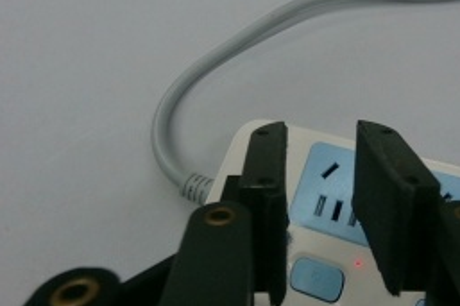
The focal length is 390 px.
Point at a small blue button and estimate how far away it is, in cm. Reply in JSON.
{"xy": [317, 280], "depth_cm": 13.2}
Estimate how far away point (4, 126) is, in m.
0.218
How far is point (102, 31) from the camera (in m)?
0.243
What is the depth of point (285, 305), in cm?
13.1
